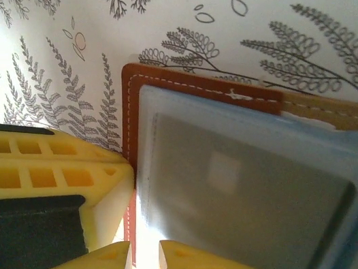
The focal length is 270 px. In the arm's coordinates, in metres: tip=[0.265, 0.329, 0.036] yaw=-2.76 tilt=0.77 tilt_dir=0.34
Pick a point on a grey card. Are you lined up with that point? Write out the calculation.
Grey card: at (242, 191)
Going straight down, the gripper lands at: (171, 231)
Gap right in the picture ≈ 0.026 m
Gap up in the picture ≈ 0.029 m
Picture right, in the arm's axes = (cos(yaw), sin(yaw)) = (cos(-2.76), sin(-2.76)) = (-0.928, -0.372)
Picture up, in the arm's axes = (-sin(yaw), cos(yaw)) = (0.372, -0.928)
Move = gap right · picture right + gap up · picture up = 0.026 · (-0.928, -0.372) + 0.029 · (0.372, -0.928) = (-0.013, -0.037) m
New position = tip + move = (0.265, 0.329) + (-0.013, -0.037) = (0.252, 0.292) m
Length of the move = √((-0.013)² + (-0.037)²) = 0.039 m
Lined up (within 0.02 m)? 0.039 ≥ 0.02, so no
